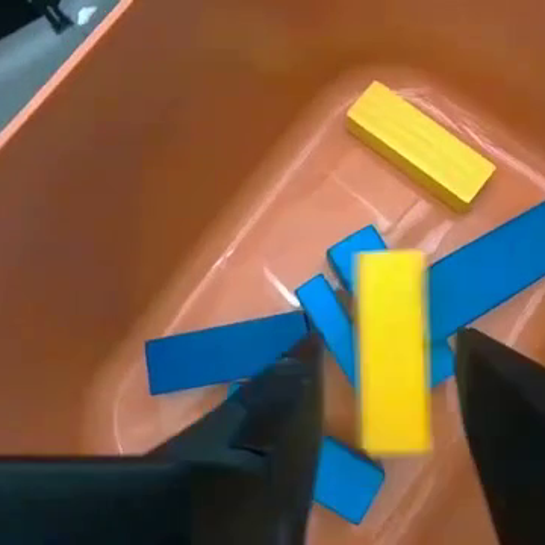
distance from fingertips to the yellow bar at column 391, row 126?
A: 22 centimeters
B: 31 centimeters
C: 15 centimeters
D: 11 centimeters
Answer: C
Give me the range from the camera to the blue bar at column 220, row 355.
A: 14 centimeters
B: 21 centimeters
Answer: B
distance left right from fingers to the blue bar at column 220, row 355?
A: 6 centimeters left
B: 6 centimeters right
Answer: A
Lateral offset, tool tip to the orange bin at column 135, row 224?
A: 9 centimeters left
B: 9 centimeters right
Answer: A
